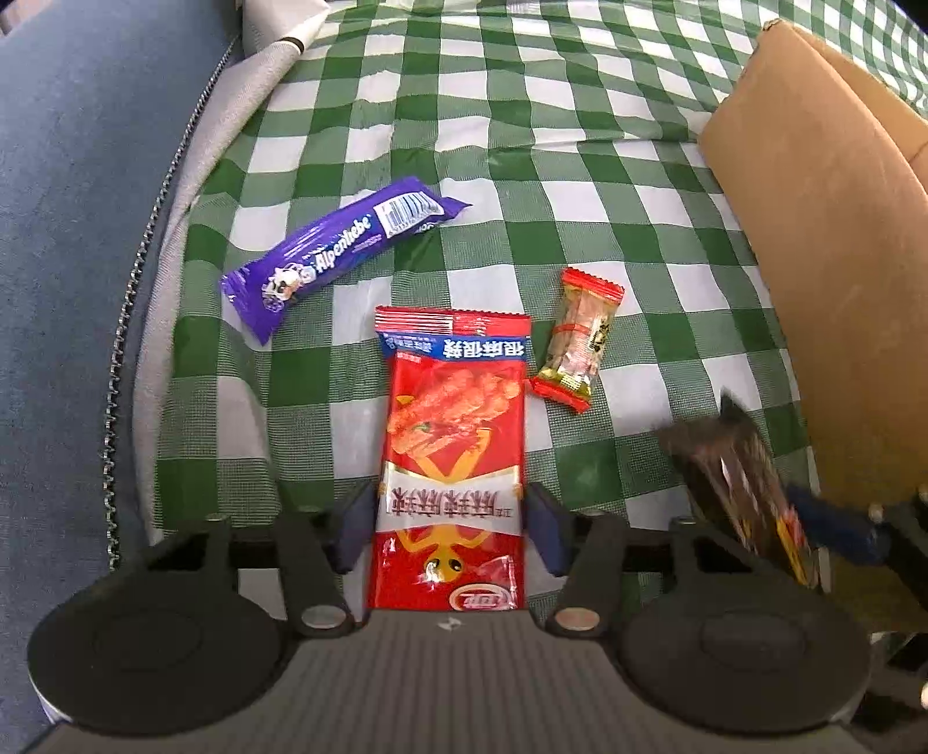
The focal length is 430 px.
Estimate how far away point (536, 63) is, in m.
0.255
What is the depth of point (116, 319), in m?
0.146
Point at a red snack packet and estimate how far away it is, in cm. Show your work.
Location: (449, 517)
Edges: (383, 457), (523, 461)
Span in the image = √((523 - 383)² + (461 - 457)²) = 140 px
True span ≈ 5.2 cm
Depth = focal length × true span / span in the image = 430 × 5.2 / 140 = 16.0 cm
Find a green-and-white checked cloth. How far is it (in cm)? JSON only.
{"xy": [562, 119], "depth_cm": 23.8}
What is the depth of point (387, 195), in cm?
18.5
